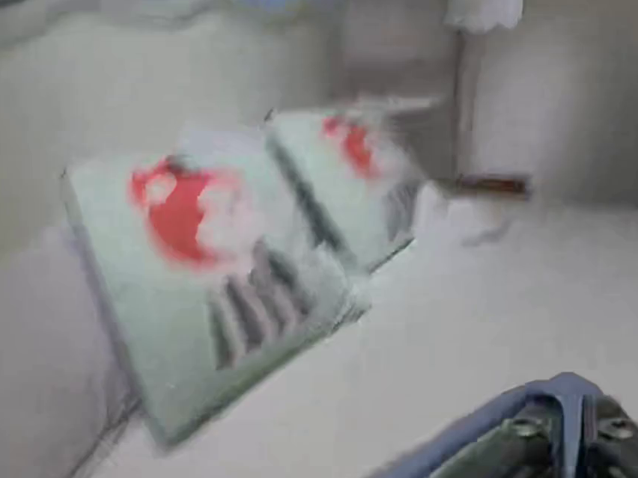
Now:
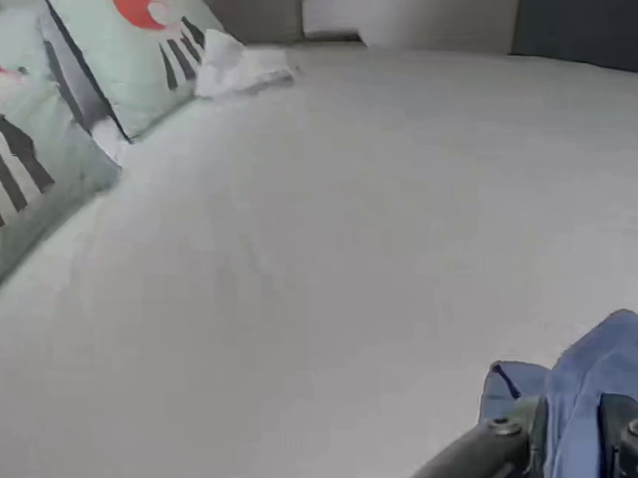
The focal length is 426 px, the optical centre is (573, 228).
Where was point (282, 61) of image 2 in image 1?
[481, 218]
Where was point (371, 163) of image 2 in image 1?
[600, 325]
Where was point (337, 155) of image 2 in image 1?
[570, 316]
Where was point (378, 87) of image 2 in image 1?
[578, 250]
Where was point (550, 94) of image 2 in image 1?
out of view
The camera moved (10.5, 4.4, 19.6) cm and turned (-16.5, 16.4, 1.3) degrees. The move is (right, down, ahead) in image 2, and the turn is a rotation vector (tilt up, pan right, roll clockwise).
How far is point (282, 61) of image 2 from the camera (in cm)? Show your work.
Match in image 1: (481, 218)
Lens distortion: too large to triangulate
Depth by eye ≈ 71.7 cm
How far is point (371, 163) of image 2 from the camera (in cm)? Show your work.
Match in image 1: (600, 325)
Lens distortion: too large to triangulate
Depth by eye ≈ 51.2 cm
